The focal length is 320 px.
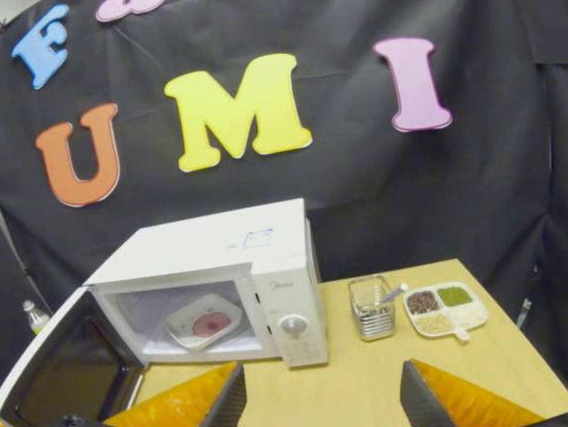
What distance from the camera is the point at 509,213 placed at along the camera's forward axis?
0.784 metres

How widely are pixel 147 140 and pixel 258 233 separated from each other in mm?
478

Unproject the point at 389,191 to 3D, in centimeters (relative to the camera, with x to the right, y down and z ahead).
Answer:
(28.4, -7.2, 80.8)

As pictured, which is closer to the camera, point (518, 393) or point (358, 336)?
point (518, 393)

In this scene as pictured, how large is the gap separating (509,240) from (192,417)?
105.2 centimetres

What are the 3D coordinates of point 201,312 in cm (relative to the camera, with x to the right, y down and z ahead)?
(-19.0, 24.8, 65.2)

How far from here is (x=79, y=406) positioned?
328mm

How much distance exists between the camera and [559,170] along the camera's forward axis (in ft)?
2.117

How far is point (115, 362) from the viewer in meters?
0.472

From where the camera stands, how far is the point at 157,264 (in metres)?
0.498

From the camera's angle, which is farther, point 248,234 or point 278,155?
point 278,155

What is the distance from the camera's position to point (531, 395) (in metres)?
0.292

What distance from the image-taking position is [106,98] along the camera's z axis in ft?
2.346

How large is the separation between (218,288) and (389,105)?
2.210 ft

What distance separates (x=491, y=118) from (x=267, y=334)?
0.847 m

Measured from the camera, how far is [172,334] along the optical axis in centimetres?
57.2

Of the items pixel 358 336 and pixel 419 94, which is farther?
pixel 419 94
